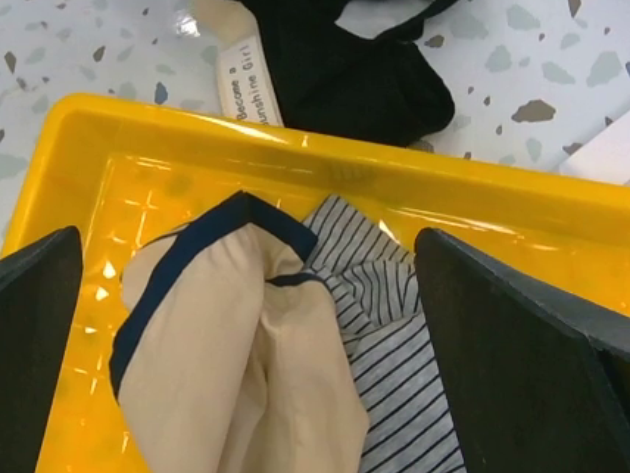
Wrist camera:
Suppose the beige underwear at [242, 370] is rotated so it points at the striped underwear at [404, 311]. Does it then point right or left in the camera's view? right
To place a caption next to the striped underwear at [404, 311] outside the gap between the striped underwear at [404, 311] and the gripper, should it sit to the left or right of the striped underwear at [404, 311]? right
